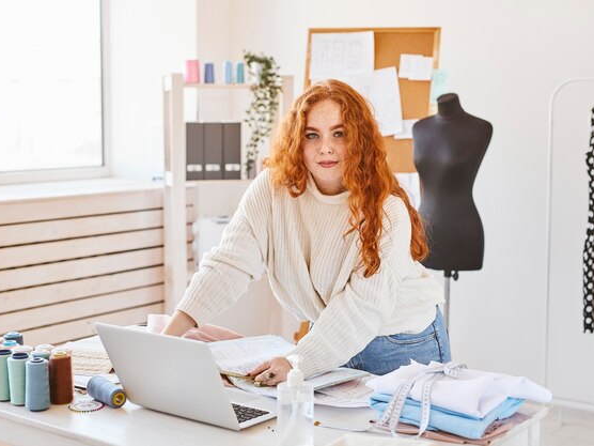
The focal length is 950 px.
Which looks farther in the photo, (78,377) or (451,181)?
(451,181)

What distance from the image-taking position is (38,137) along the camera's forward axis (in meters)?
5.05

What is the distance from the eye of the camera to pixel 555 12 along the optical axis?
4330mm

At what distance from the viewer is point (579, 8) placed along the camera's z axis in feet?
14.0

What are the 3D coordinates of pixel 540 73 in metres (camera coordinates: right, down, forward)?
(1.12, -0.69, 4.40)

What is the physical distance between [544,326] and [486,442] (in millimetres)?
2492

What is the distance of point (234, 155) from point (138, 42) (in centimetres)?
106

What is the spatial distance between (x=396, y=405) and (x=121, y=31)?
3802 millimetres

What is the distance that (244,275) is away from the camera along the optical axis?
8.28 ft

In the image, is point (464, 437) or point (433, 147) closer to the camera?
point (464, 437)

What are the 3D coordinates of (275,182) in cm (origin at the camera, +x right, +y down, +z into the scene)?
(-6, -11, 253)

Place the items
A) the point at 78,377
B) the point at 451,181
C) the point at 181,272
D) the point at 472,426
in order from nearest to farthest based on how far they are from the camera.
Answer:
the point at 472,426
the point at 78,377
the point at 451,181
the point at 181,272

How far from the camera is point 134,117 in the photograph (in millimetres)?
5239

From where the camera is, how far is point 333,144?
246 cm

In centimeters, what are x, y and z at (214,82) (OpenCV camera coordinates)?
(-41, -69, 467)

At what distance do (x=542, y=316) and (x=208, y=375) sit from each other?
2897mm

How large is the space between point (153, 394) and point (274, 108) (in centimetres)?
274

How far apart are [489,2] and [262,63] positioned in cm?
112

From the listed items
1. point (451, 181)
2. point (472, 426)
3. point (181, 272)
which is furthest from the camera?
point (181, 272)

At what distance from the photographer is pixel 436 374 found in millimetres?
2012

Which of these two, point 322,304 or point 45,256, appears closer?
point 322,304

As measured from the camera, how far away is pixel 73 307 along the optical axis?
172 inches

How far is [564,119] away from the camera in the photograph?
436 centimetres
